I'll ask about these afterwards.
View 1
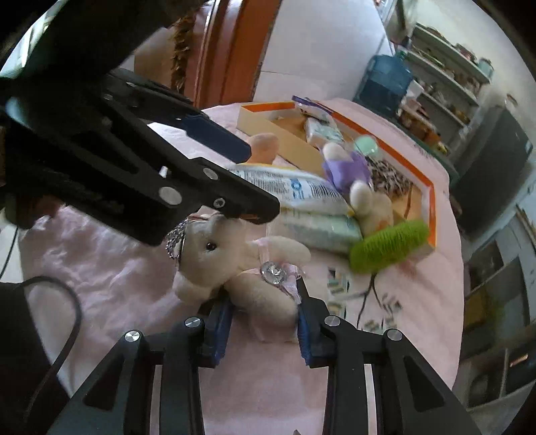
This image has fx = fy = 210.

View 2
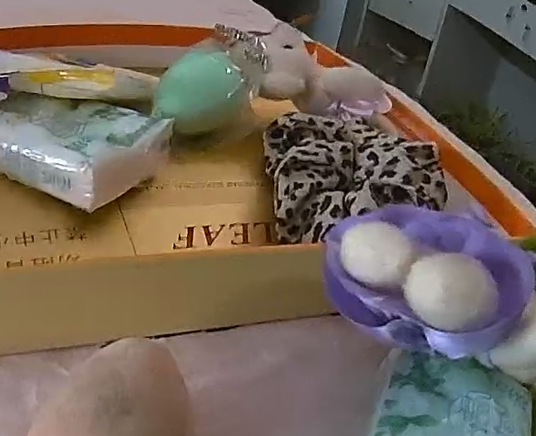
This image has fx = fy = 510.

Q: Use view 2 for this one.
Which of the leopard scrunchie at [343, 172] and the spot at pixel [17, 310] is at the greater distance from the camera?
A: leopard scrunchie at [343, 172]
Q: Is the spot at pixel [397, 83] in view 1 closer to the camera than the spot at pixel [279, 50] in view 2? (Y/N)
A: N
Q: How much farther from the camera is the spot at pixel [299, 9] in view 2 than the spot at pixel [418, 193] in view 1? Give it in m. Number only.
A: 2.202
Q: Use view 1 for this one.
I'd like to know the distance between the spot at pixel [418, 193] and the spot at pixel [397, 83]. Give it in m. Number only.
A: 1.064
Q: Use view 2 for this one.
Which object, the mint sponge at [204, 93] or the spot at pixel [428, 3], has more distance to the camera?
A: spot at pixel [428, 3]
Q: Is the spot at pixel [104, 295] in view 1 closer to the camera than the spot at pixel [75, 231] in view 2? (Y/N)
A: Y
